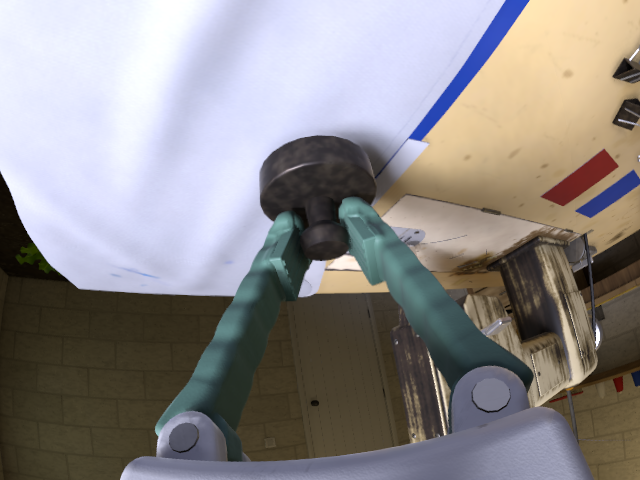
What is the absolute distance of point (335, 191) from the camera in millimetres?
166

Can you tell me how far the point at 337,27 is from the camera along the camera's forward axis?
0.430 ft

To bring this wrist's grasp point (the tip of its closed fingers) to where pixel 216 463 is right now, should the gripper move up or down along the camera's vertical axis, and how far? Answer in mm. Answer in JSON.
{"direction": "down", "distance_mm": 51}

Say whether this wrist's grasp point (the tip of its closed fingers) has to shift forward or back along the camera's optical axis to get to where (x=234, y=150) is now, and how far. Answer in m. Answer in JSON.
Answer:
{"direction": "forward", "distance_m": 0.021}

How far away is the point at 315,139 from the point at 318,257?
2.33 inches

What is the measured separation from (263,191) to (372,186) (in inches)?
2.22

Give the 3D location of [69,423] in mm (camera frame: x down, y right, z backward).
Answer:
(1325, -1809, -1595)

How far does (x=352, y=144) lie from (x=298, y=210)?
4.6cm

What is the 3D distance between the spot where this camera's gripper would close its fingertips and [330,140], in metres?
0.05

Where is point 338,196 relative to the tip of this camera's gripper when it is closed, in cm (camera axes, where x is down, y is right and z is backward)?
(-1.8, 0.7, 0.7)

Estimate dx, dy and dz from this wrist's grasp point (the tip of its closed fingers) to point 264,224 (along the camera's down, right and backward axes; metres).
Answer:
(-0.009, -0.052, -0.110)

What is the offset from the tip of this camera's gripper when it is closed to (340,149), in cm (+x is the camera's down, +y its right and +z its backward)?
(-3.9, 0.7, 2.3)

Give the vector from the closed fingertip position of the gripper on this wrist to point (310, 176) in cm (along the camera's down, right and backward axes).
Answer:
(-2.6, -0.7, 2.3)

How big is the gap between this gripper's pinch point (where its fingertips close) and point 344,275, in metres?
0.28

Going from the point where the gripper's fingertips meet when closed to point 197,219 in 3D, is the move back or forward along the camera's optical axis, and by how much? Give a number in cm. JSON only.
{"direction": "forward", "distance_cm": 8.5}

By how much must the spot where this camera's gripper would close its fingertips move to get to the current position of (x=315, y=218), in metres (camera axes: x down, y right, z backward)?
(-0.006, -0.005, 0.014)

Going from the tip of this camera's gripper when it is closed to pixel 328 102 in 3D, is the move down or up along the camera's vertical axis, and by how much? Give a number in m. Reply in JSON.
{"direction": "up", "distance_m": 0.073}

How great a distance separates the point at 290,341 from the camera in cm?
267.8

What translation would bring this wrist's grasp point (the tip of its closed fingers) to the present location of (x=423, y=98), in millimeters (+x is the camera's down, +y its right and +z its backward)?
(-81, 60, -2)

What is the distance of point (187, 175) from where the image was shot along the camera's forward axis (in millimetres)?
210
